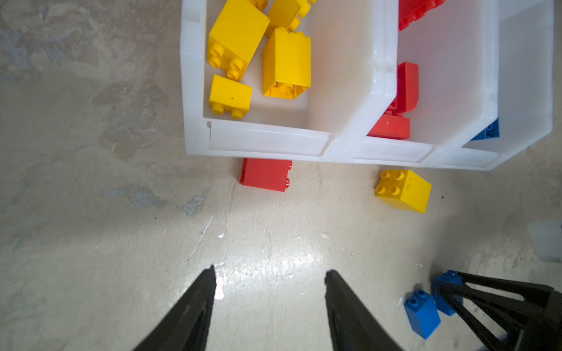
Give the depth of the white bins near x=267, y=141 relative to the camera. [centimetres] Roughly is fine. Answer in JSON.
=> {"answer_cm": 14}
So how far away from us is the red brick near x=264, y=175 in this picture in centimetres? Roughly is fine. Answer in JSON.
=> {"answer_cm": 16}
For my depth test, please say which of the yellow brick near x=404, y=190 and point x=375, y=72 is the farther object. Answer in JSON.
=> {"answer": "yellow brick near x=404, y=190"}
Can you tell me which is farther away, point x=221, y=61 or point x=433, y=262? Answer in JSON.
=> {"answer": "point x=433, y=262"}
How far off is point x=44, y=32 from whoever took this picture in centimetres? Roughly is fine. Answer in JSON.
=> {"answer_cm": 13}
